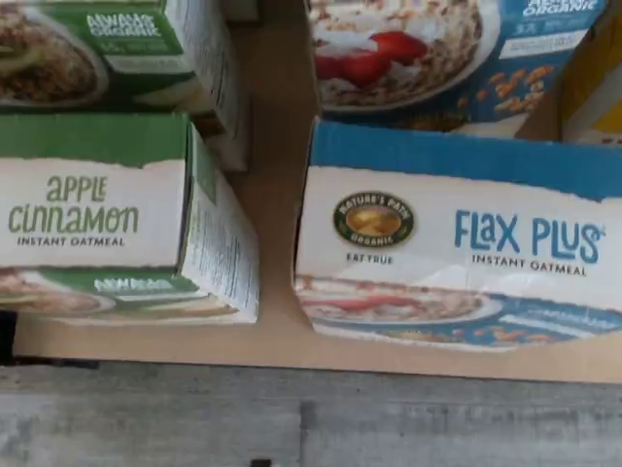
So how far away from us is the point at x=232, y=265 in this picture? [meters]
It's roughly 0.307 meters from the lens.
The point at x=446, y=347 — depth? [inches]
15.3 inches, roughly.
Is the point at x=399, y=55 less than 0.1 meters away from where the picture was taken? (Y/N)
N
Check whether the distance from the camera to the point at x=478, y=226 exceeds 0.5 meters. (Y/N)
N
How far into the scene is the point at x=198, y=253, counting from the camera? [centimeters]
That's 23.7 centimeters.
